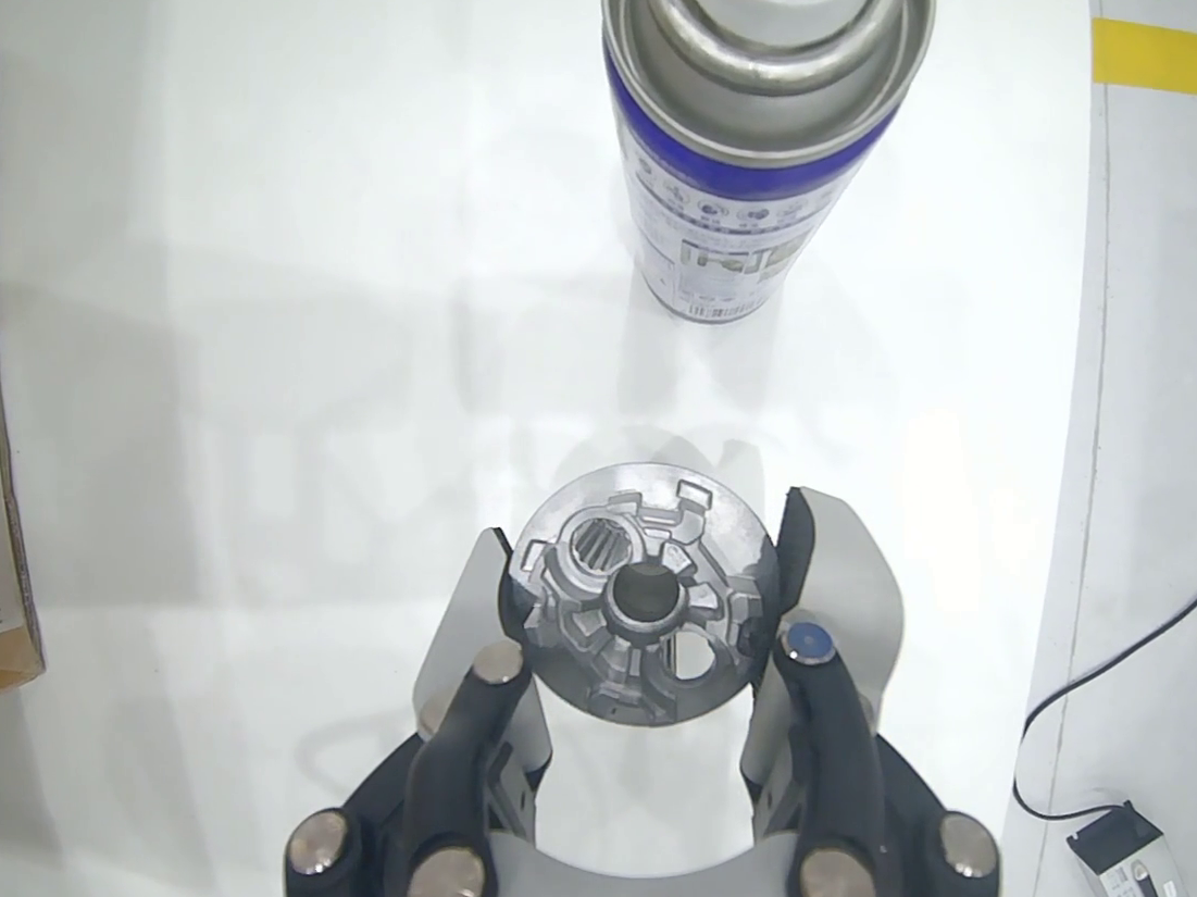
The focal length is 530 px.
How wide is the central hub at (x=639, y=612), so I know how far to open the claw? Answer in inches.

0.5

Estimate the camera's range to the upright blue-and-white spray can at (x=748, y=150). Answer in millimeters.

68

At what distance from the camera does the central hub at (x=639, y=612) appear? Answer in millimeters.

101

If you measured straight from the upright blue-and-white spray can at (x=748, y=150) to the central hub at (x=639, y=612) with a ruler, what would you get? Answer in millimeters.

77

